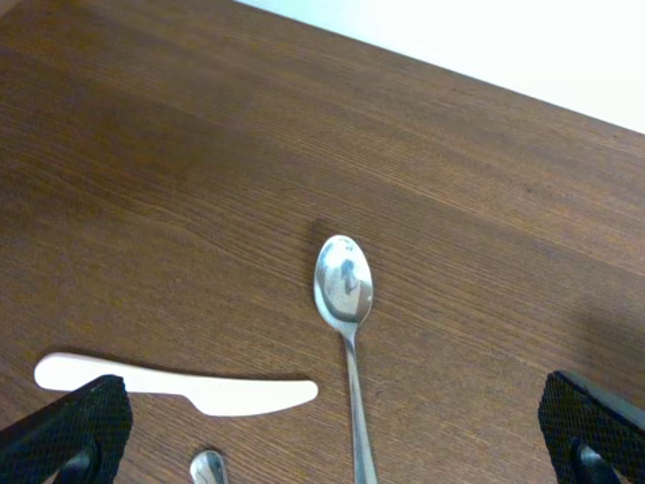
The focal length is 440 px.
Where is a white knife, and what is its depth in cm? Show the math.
Position in the image: (225, 397)
Edge pixels: (34, 372), (302, 403)
Size in the image = √((302 - 34)² + (403 - 372)²) = 270 px
Actual size ≈ 17.1 cm
Distance from the camera = focal length × actual size / size in the image = 440 × 17.1 / 270 = 27.9 cm
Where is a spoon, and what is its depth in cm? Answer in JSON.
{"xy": [341, 276], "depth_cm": 29.6}
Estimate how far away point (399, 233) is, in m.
0.337
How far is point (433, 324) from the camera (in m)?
0.306
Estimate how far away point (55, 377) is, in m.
0.273
